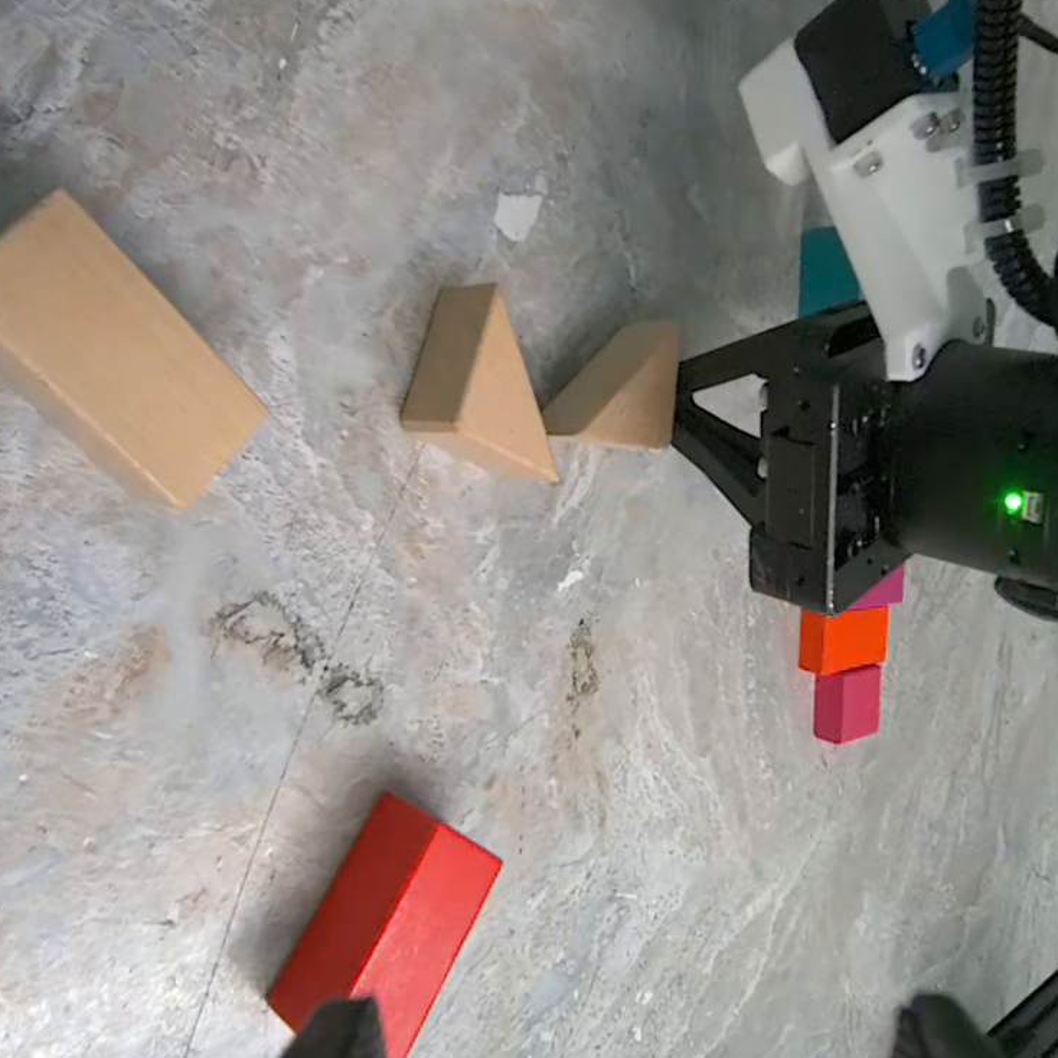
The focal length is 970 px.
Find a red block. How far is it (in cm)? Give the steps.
Location: (412, 885)
Edge pixels: (323, 900), (449, 971)
Span in the image = √((449 - 323)² + (971 - 900)²) = 145 px
Actual span ≈ 3.9 cm
Depth = focal length · actual span / span in the image = 970 · 3.9 / 145 = 26.1 cm
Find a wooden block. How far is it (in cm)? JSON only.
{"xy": [58, 309], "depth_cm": 19.2}
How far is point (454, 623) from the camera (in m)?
0.296
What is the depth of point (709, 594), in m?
0.377
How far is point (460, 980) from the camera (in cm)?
30.4
